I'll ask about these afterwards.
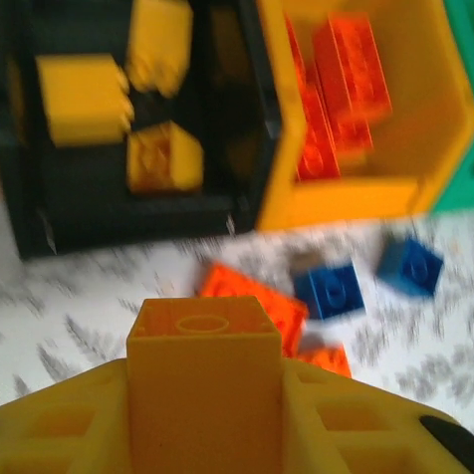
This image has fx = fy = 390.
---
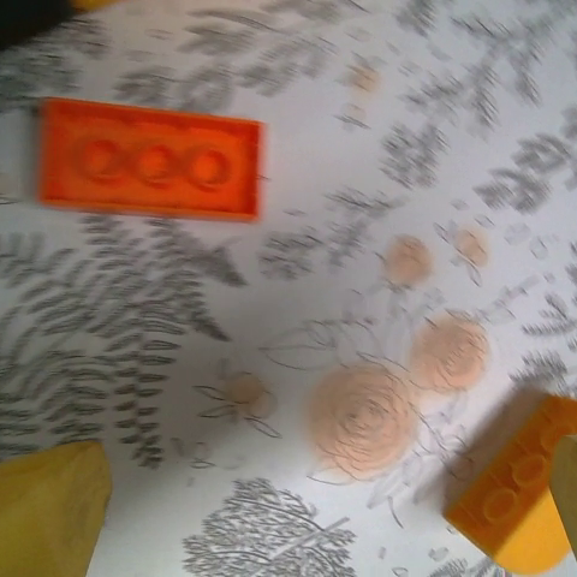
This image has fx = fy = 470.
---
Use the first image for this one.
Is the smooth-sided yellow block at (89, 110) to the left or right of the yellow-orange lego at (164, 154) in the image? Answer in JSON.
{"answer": "left"}
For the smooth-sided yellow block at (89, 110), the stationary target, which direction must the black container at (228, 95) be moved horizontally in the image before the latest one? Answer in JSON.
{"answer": "left"}
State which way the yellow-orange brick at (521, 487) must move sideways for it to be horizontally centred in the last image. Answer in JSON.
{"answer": "left"}
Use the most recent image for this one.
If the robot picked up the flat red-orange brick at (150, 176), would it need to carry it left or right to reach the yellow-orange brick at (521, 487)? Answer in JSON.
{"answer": "right"}
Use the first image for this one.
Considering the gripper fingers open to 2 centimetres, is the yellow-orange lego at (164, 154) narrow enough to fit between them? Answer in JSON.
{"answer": false}
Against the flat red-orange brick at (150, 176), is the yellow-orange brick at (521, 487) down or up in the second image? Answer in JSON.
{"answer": "down"}
